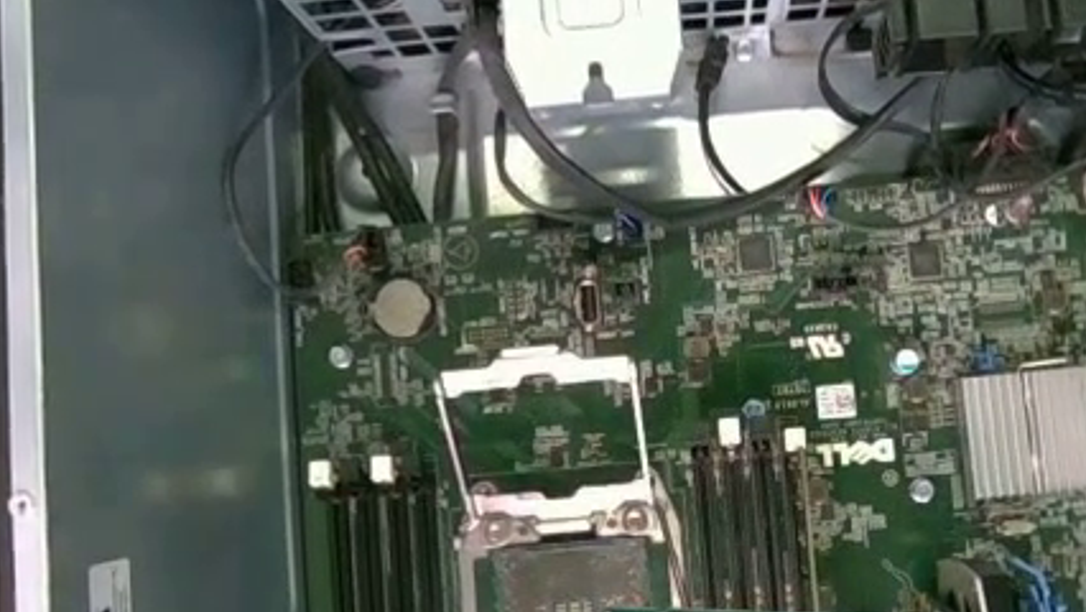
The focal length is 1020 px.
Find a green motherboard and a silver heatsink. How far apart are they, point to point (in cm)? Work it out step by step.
Green motherboard: pixel (924, 429), depth: about 34.5 cm
Silver heatsink: pixel (1031, 422), depth: about 33.7 cm
Gap across the image: about 3.4 cm
Depth gap = 34.5 - 33.7 = 0.8 cm
Straight-line distance = sqrt(gap across the image^2 + depth gap^2) = sqrt(3.4^2 + 0.8^2) = 3.5 cm
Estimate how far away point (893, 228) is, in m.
0.348
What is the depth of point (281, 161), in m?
0.357
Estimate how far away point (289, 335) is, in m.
0.349
